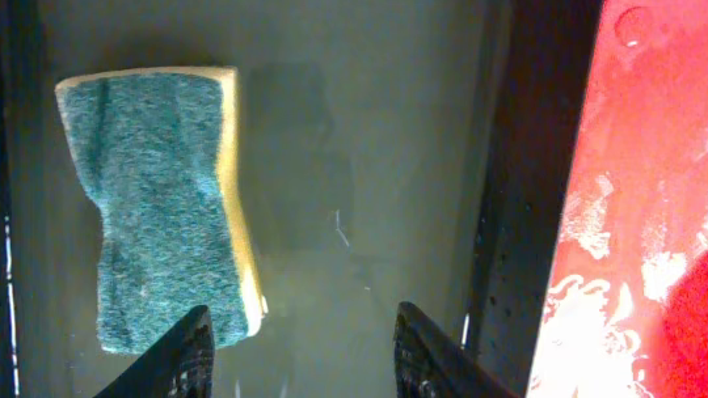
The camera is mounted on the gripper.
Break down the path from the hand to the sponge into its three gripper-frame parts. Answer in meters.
left 0.046, up 0.032 and forward 0.051
